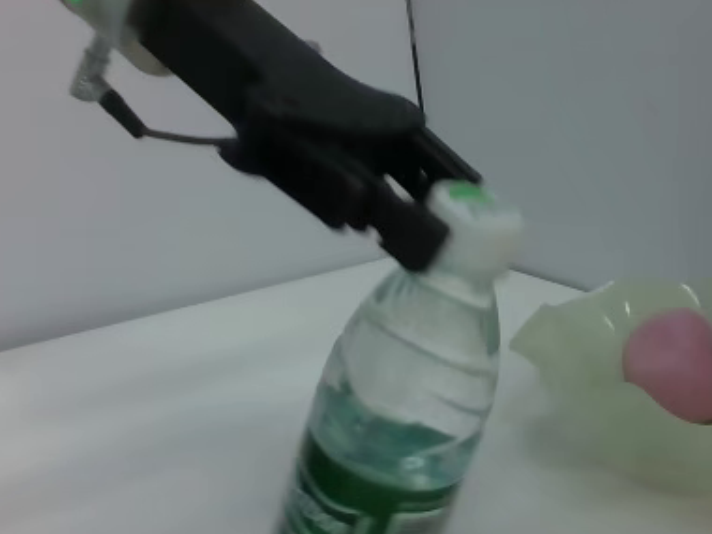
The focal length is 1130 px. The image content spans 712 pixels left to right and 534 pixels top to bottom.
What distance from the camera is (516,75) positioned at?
86.4 cm

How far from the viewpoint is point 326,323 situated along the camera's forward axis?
2.793 ft

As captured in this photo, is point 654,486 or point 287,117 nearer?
point 287,117

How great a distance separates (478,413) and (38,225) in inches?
23.48

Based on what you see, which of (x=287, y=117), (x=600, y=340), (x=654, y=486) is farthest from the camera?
(x=600, y=340)

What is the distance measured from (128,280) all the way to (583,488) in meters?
0.512

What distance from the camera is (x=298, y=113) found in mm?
379

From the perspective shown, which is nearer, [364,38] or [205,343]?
[205,343]

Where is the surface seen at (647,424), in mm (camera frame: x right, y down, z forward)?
(128, 69, 490)

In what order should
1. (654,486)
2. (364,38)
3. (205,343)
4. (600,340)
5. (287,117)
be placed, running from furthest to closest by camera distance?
1. (364,38)
2. (205,343)
3. (600,340)
4. (654,486)
5. (287,117)

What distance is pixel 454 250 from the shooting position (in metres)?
0.371

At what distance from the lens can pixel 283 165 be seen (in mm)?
384

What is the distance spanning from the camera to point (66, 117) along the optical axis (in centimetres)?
89.6

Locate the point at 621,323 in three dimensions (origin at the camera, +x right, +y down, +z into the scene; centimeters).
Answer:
(14.8, 3.1, 62.6)

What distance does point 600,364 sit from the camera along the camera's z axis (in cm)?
60.4

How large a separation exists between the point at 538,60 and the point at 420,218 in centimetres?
49.7

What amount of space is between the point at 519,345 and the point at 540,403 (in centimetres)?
8.0

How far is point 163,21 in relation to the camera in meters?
0.421

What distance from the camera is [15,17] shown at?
34.16 inches

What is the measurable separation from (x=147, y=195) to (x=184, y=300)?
0.093 meters

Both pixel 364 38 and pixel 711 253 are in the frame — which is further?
pixel 364 38

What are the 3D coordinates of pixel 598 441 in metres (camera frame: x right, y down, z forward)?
(0.117, 0.084, 0.537)

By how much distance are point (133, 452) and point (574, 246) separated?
0.368m
